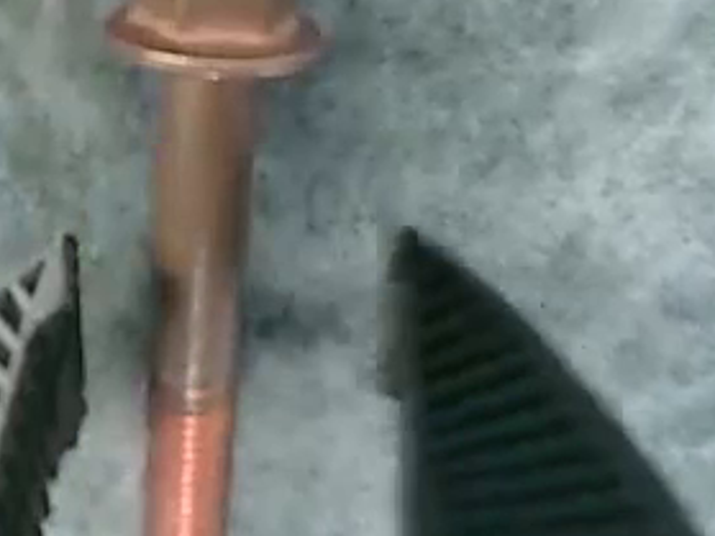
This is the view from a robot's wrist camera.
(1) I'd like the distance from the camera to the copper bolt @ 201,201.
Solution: approximately 116 mm
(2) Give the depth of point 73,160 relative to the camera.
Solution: approximately 122 mm
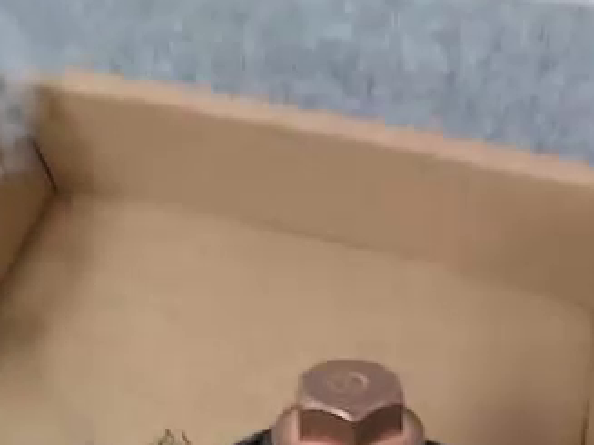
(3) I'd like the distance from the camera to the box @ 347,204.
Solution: approximately 241 mm
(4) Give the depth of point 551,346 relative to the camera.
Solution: approximately 228 mm
